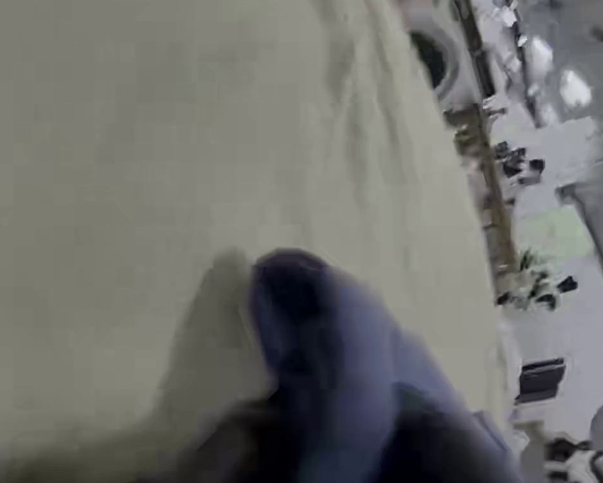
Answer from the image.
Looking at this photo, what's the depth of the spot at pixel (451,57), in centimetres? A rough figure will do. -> Roughly 139 cm.
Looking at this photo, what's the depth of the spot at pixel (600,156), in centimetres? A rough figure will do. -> Roughly 547 cm.
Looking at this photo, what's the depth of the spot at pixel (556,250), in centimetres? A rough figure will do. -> Roughly 460 cm.
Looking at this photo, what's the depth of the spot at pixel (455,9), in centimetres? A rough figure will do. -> Roughly 122 cm.
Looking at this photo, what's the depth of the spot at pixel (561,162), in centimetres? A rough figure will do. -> Roughly 587 cm.
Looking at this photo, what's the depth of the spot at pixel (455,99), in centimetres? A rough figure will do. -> Roughly 155 cm.
